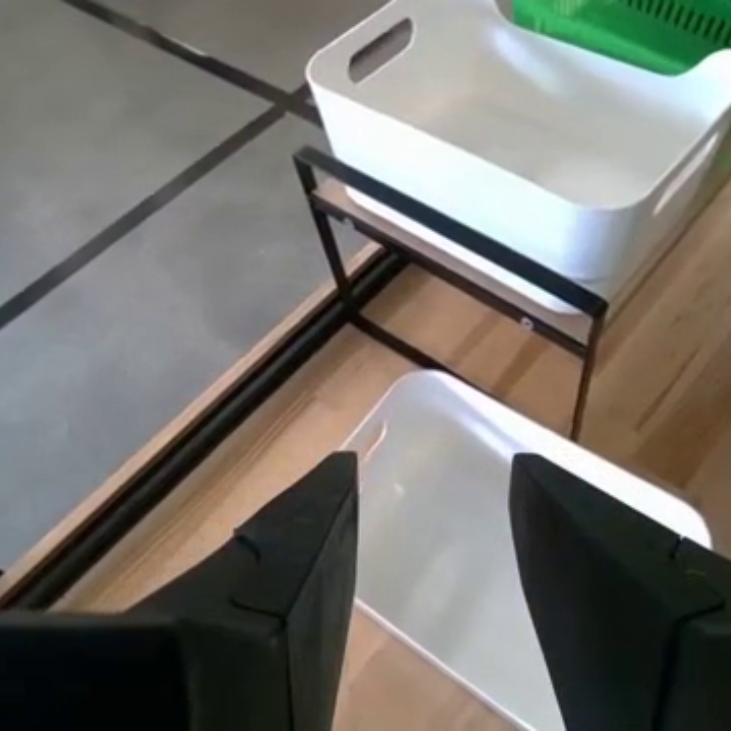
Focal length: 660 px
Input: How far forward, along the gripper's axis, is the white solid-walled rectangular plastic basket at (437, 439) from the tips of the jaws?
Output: Something like 0.315m.
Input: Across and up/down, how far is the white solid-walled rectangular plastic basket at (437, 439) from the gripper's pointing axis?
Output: It's 0.024m to the right and 0.144m down.
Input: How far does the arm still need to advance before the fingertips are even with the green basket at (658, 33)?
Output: Approx. 0.324m.
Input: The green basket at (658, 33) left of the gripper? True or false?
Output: False.
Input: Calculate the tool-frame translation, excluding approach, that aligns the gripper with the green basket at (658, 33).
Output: Move 0.146m to the right and 0.110m up.
